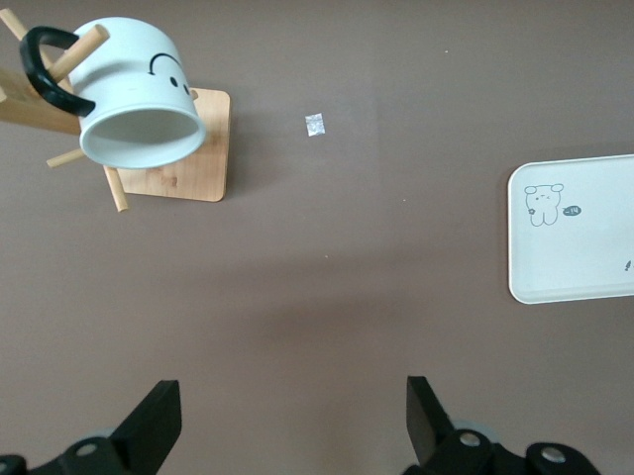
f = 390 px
What's the depth of the surface at (453, 402) in this frame?
A. 131 centimetres
B. 63 centimetres
B. 63 centimetres
Can you see whether the surface at (228, 402) or the surface at (454, 47) is farther from the camera?
A. the surface at (228, 402)
B. the surface at (454, 47)
A. the surface at (228, 402)
Find the depth of the surface at (108, 348).
A. 62 centimetres
B. 31 centimetres
C. 16 centimetres
D. 123 centimetres
A. 62 centimetres
distance the surface at (228, 402) and the surface at (499, 371)
A. 45 centimetres
B. 24 centimetres
A. 45 centimetres
What depth does the camera see the surface at (499, 371) at?
A. 63 centimetres
B. 132 centimetres
C. 30 centimetres
A. 63 centimetres
Estimate the camera's range to the surface at (343, 166).
A. 126 centimetres
B. 57 centimetres
B. 57 centimetres
What's the distance to the surface at (234, 215) from the camera position?
A. 59 centimetres
B. 91 centimetres
A. 59 centimetres
